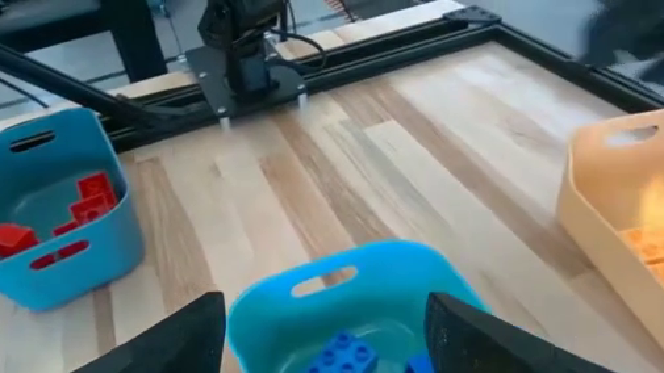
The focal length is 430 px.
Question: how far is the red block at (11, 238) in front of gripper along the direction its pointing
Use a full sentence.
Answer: Projected onto the approach axis, the distance from the fingertips to the red block at (11, 238) comes to 9.6 in.

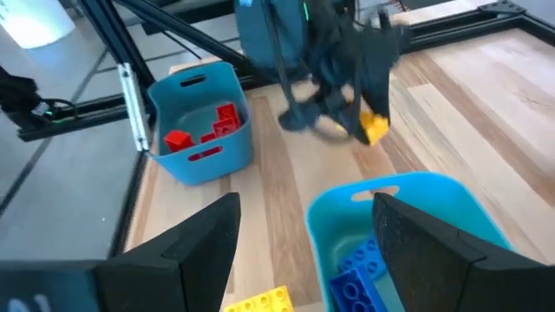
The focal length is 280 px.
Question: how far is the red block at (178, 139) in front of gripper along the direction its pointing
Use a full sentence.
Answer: Projected onto the approach axis, the distance from the fingertips to the red block at (178, 139) comes to 11.0 in.

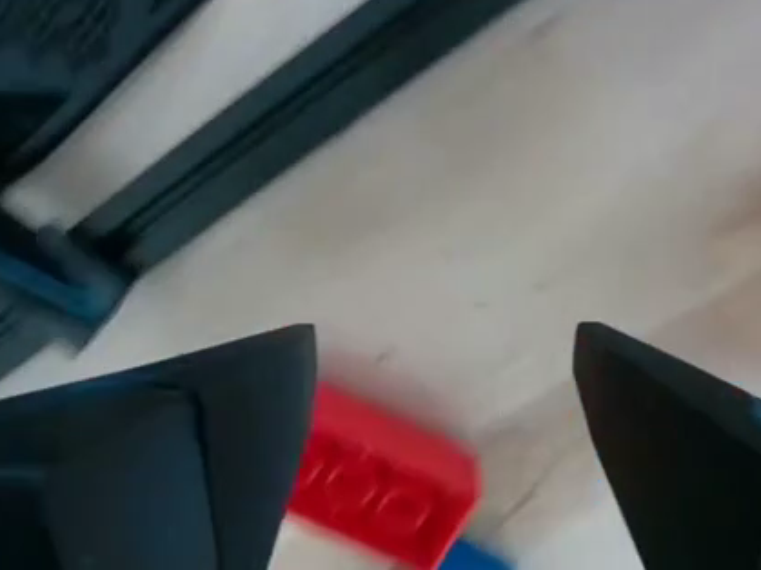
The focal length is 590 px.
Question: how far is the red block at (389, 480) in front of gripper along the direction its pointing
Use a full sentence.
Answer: Projected onto the approach axis, the distance from the fingertips to the red block at (389, 480) comes to 1.4 in.

